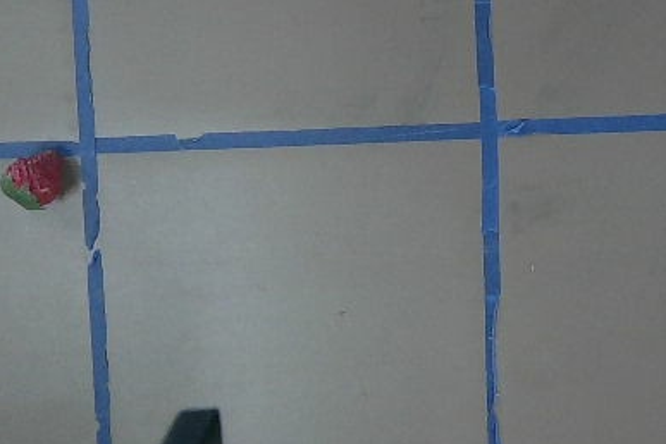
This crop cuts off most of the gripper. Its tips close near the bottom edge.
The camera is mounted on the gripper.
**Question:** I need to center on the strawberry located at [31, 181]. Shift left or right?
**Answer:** left

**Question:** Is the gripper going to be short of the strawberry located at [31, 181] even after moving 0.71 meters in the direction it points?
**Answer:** Nope.

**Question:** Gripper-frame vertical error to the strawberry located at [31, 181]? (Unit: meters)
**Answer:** up 0.001

